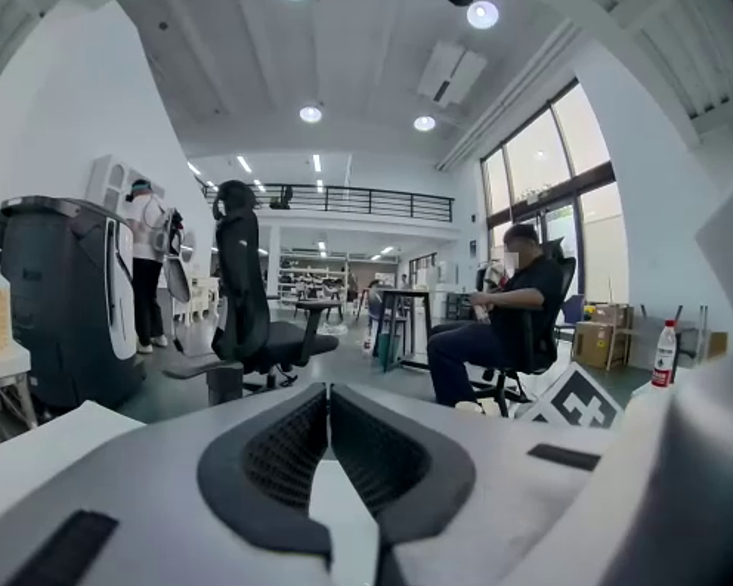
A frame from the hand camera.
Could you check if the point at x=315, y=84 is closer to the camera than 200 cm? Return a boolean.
False
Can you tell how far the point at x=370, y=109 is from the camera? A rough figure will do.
It's roughly 493 cm from the lens.
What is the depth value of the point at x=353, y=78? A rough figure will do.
I'd say 396 cm.
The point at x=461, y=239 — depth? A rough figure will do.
Its depth is about 622 cm.
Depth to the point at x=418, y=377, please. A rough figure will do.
It's 190 cm away.
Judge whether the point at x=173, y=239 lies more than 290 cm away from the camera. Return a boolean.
False
